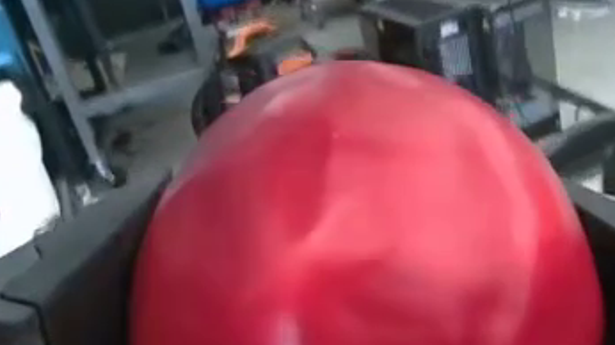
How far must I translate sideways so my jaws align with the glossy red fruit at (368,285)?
Best guess: 0.4 centimetres to the left.
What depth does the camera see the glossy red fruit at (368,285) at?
Somewhere near 6.6 centimetres.
